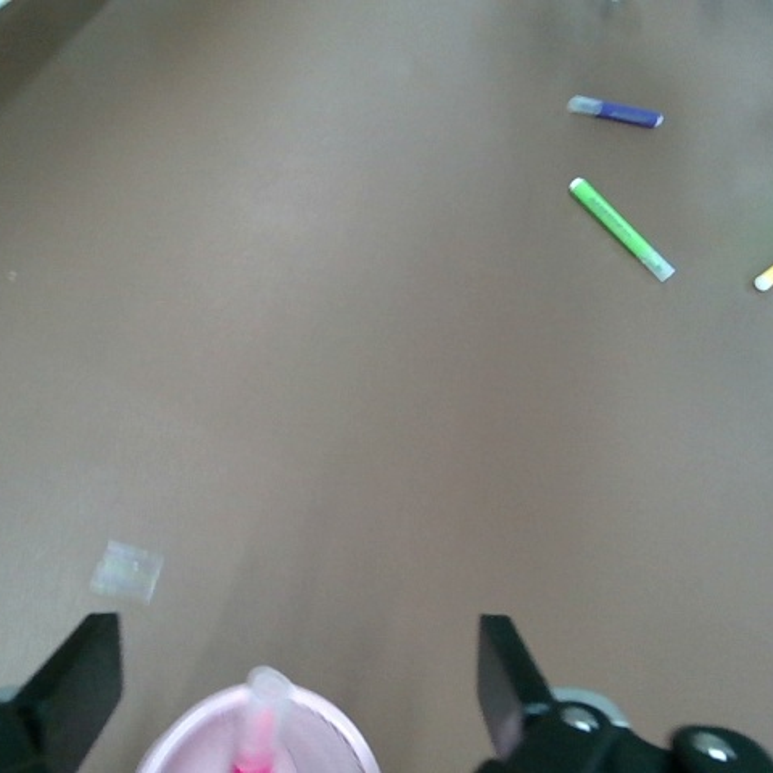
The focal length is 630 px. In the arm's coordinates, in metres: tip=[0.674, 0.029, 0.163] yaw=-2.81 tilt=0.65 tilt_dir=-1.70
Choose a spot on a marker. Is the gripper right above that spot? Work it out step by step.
Marker: pixel (261, 717)
Where the gripper would land: (218, 673)
Offset right in the image ≈ 0.013 m
Offset up in the image ≈ -0.019 m
Image right, in the arm's axes = (cos(yaw), sin(yaw)) = (cos(-2.81), sin(-2.81)) = (-0.946, -0.326)
Image up, in the arm's axes = (-sin(yaw), cos(yaw)) = (0.326, -0.946)
Move = offset right · image right + offset up · image up = 0.013 · (-0.946, -0.326) + (-0.019) · (0.326, -0.946) = (-0.018, 0.014) m
Goal = tip + move = (0.674, 0.029) + (-0.018, 0.014) = (0.656, 0.043) m
Distance to move = √((-0.018)² + 0.014²) = 0.023 m
Lined up (within 0.02 m)? 0.023 ≥ 0.02, so no
